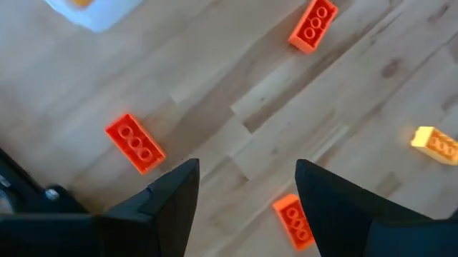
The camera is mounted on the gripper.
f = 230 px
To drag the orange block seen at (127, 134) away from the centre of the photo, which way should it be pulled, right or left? left
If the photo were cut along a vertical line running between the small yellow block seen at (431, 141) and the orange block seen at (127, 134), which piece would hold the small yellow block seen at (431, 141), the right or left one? right
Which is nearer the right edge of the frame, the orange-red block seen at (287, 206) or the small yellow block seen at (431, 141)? the small yellow block
